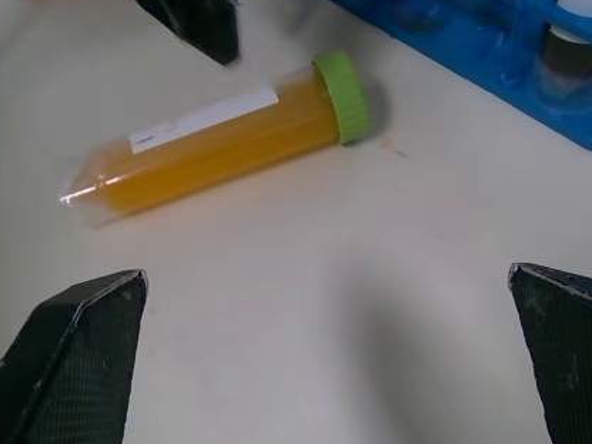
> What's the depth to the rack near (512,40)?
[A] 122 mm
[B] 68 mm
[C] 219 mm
C
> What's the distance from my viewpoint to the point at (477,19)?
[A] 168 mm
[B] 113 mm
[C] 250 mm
C
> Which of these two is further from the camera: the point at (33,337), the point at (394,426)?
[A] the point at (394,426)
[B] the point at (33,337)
A
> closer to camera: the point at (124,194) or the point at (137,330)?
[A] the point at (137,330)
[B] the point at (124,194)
A
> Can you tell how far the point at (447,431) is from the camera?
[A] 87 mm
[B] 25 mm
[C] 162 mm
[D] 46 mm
C
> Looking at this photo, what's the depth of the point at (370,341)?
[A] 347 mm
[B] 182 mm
B
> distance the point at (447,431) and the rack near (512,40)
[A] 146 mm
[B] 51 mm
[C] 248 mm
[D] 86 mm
A
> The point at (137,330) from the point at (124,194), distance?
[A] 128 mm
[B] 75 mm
A
